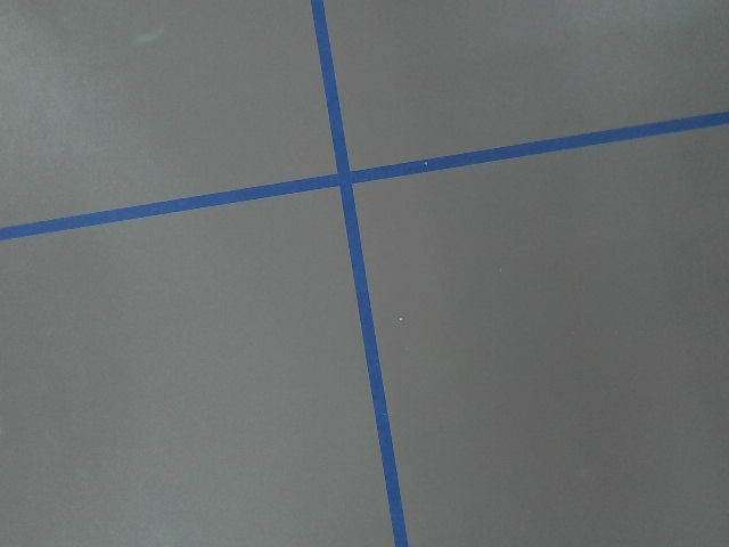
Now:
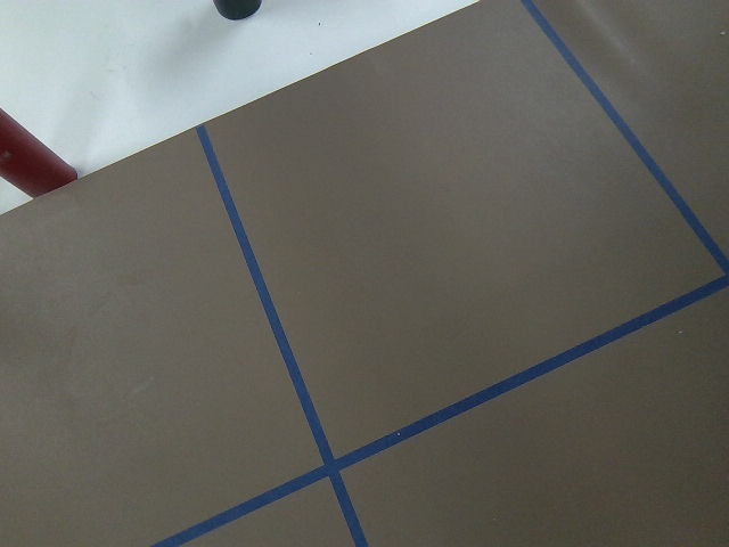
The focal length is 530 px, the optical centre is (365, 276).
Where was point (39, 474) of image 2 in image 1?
[17, 103]
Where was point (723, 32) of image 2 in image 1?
out of view
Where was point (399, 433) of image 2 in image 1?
[427, 163]
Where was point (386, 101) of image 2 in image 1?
out of view
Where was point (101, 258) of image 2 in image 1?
out of view
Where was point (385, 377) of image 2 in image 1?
[428, 100]
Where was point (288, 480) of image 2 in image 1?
[295, 179]
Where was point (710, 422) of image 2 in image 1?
out of view
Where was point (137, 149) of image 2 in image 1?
out of view
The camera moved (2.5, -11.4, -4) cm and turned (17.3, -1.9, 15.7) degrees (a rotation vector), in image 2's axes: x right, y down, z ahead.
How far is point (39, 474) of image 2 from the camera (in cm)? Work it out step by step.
In image 1: (17, 103)
Lens distortion: small
Without the rotation = (17, 103) rotated by (-17.3, 1.9, -15.7) degrees = (39, 361)
Shift in y = 361 - 474 = -113 px
Pixels from centre = 361 - 276 = 85 px
Depth = (focal length * move down - pixels from centre * move ahead) / shift = (530 * (-11.4) - 85 * (-4)) / (-113) = (-6042 - (-340)) / (-113) = -5702 / (-113) = 50.5 cm
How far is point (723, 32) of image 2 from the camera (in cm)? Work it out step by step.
In image 1: out of view, so can't triangulate
Depth by eye ~ 56.3 cm
